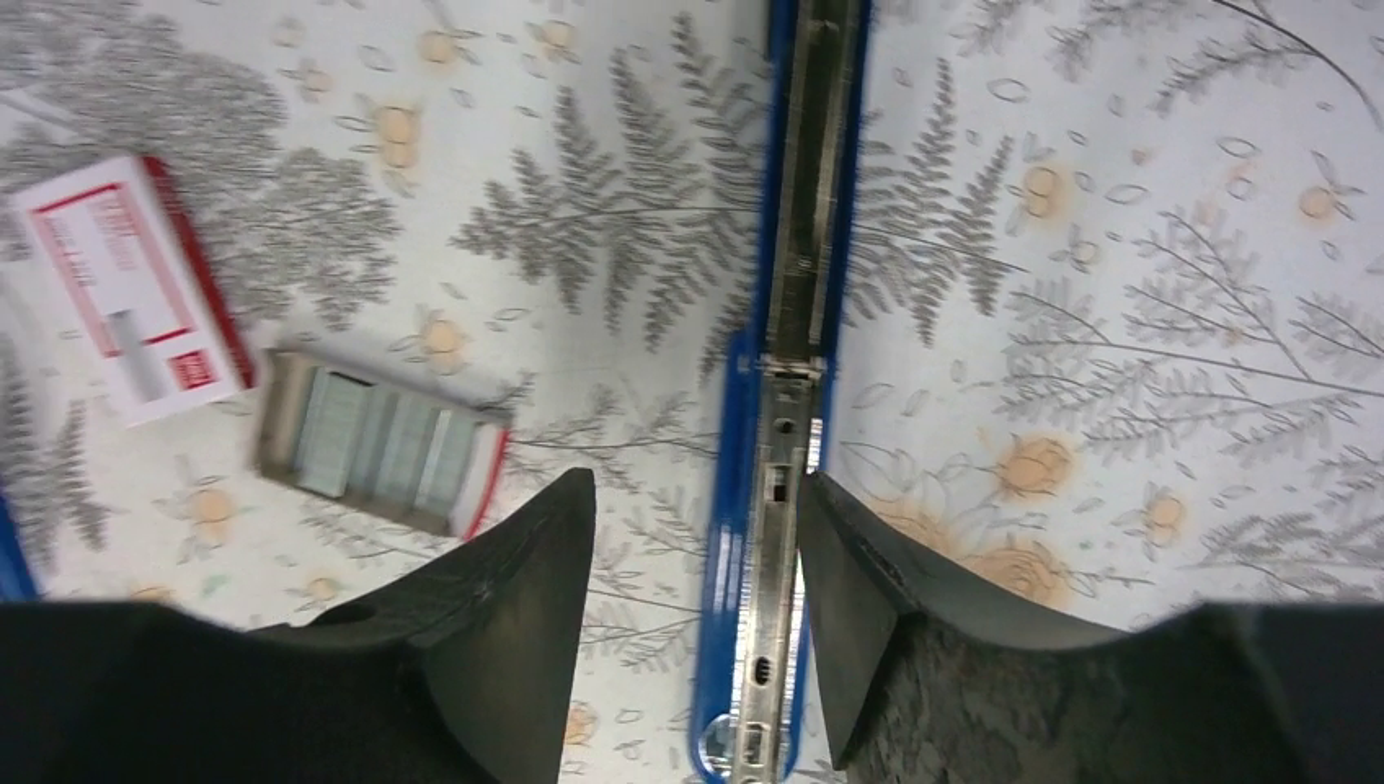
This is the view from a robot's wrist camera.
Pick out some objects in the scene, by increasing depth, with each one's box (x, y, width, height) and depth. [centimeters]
red and white box: [13, 157, 242, 268]; 19.2 cm
grey rectangular box: [255, 350, 254, 186]; 20.6 cm

